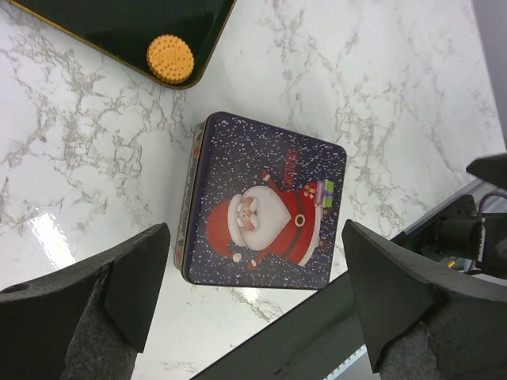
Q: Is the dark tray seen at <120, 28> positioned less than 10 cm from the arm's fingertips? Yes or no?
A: no
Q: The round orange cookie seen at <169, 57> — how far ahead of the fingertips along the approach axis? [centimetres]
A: 23.1 cm
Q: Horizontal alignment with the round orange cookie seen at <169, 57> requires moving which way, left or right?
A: left
